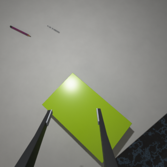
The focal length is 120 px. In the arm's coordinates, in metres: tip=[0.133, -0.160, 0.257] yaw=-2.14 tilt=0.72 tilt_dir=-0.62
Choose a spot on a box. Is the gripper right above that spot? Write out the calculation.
Box: pixel (82, 114)
Spot straight below the gripper: (79, 112)
Gap right in the image ≈ 0.010 m
Gap up in the image ≈ -0.007 m
Image right, in the arm's axes = (cos(yaw), sin(yaw)) = (cos(-2.14), sin(-2.14)) = (-0.539, -0.842)
Image up, in the arm's axes = (-sin(yaw), cos(yaw)) = (0.842, -0.539)
Move = gap right × image right + gap up × image up = 0.010 × (-0.539, -0.842) + (-0.007) × (0.842, -0.539) = (-0.011, -0.005) m
Goal = tip + move = (0.133, -0.160) + (-0.011, -0.005) = (0.122, -0.165) m
Length of the move = √((-0.011)² + (-0.005)²) = 0.012 m
Lined up (within 0.02 m)? 0.012 < 0.02, so yes
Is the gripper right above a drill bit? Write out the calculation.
Drill bit: pixel (54, 29)
Spot straight below the gripper: (79, 112)
Gap right in the image ≈ -0.099 m
Gap up in the image ≈ 0.339 m
Image right, in the arm's axes = (cos(yaw), sin(yaw)) = (cos(-2.14), sin(-2.14)) = (-0.539, -0.842)
Image up, in the arm's axes = (-sin(yaw), cos(yaw)) = (0.842, -0.539)
Move = gap right × image right + gap up × image up = -0.099 × (-0.539, -0.842) + 0.339 × (0.842, -0.539) = (0.339, -0.099) m
Goal = tip + move = (0.133, -0.160) + (0.339, -0.099) = (0.472, -0.259) m
Length of the move = √(0.339² + (-0.099)²) = 0.353 m
Lined up (within 0.02 m)? 0.353 ≥ 0.02, so no
